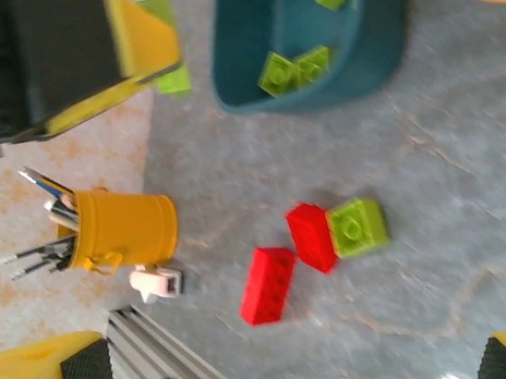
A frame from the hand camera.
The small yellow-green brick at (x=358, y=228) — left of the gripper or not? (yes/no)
no
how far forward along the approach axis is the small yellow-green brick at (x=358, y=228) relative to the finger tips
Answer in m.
roughly 0.180 meters
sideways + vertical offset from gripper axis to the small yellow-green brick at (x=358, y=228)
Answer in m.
0.043 meters to the right; 0.076 meters down
